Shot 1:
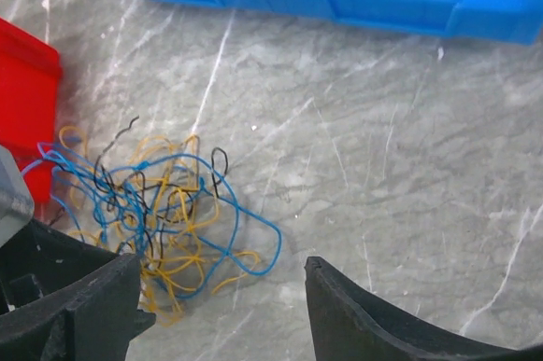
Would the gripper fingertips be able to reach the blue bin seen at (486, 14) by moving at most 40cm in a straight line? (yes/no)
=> yes
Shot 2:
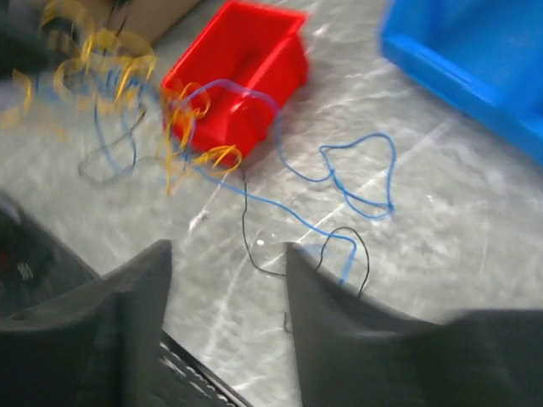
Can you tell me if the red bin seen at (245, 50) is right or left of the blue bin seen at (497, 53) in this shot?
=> left
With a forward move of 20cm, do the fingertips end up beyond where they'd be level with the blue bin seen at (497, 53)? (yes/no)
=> no
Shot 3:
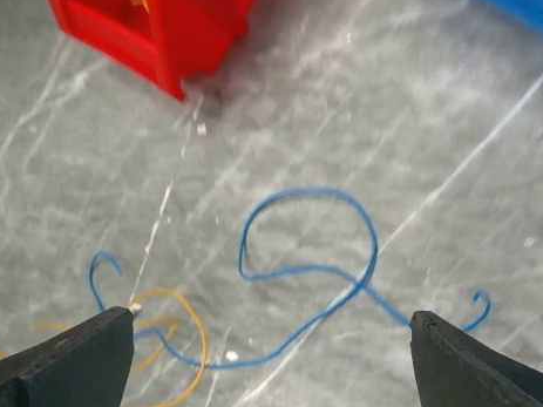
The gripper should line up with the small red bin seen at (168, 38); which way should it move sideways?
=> left
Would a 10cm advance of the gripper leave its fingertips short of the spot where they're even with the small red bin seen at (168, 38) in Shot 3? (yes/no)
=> yes
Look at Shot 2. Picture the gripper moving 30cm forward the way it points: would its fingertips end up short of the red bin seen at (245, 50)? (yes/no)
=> yes
